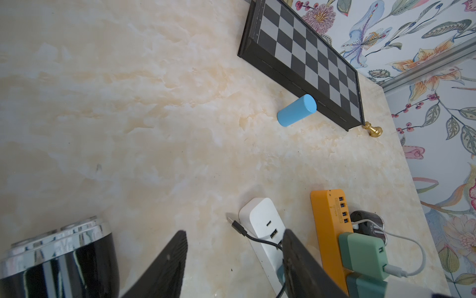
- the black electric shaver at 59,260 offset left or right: Left: 4.4 in.
